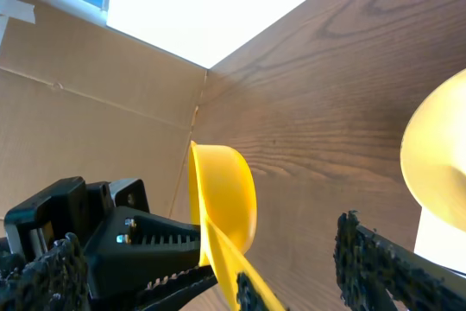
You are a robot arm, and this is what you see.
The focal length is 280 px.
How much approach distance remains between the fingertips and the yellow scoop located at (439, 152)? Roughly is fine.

Approx. 13cm

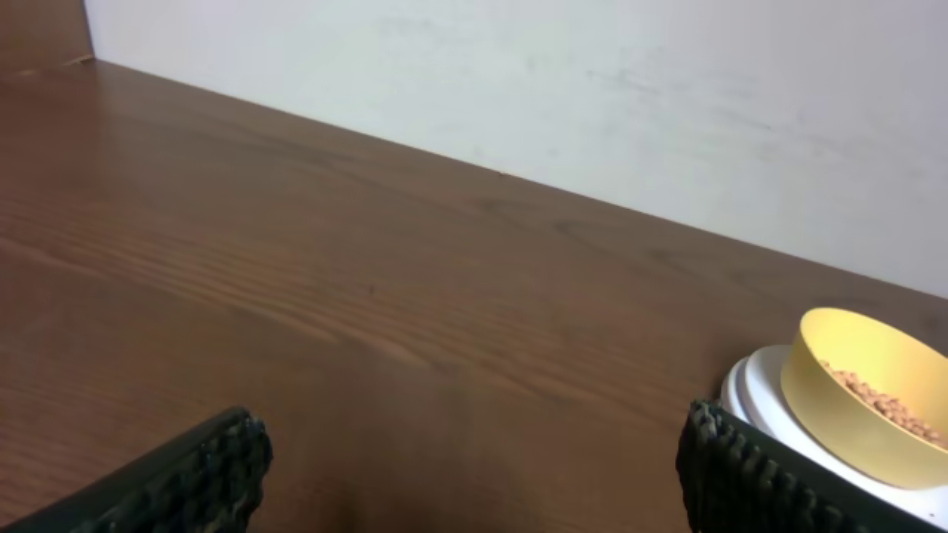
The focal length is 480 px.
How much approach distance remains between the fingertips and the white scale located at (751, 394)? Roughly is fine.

Approx. 18cm

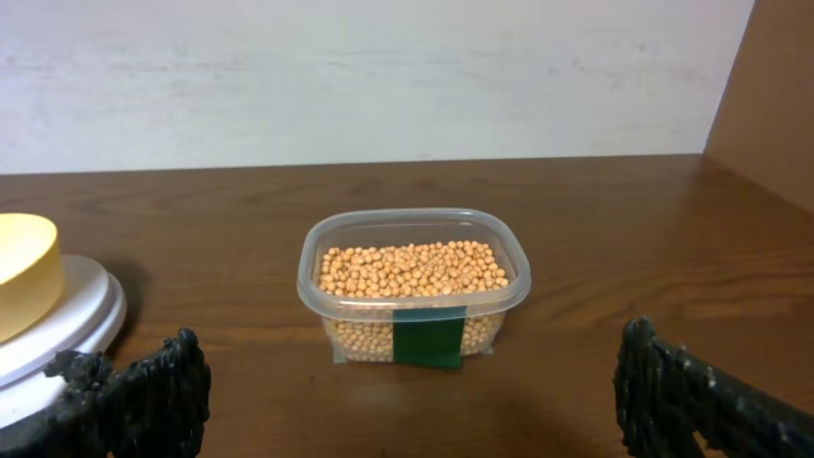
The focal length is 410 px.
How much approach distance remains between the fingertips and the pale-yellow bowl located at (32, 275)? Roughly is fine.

Approx. 15cm

